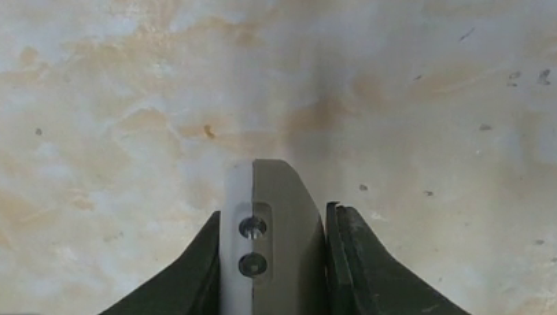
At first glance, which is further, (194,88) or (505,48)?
(194,88)

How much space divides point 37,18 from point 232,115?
0.189ft

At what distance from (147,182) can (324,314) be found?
0.09 meters

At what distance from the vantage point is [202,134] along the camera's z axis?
0.557 feet

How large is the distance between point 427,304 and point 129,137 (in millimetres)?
110

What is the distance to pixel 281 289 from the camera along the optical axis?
10.8cm

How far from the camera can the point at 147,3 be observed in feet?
0.48

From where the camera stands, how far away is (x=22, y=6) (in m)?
0.15

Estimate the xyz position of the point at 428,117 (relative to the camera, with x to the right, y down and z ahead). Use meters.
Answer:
(0.039, -0.010, 0.152)

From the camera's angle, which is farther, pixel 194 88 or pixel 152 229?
pixel 152 229

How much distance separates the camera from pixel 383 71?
14.7 cm

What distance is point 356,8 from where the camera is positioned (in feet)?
0.45

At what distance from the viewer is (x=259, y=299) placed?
10.5cm

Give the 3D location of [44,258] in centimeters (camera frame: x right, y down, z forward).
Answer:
(-8.5, 3.7, 21.8)

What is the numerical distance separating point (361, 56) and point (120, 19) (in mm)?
62

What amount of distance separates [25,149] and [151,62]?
2.30 inches

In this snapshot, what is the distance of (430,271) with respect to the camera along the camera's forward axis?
0.18 meters

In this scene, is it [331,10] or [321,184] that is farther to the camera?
[321,184]

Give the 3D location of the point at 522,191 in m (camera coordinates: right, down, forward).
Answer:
(0.066, 0.009, 0.160)

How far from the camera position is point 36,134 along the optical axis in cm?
18.2

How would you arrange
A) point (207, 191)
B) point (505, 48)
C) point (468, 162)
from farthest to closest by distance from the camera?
point (207, 191)
point (468, 162)
point (505, 48)

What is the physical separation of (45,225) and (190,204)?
0.186 feet

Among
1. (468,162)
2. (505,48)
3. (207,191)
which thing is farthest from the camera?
(207,191)
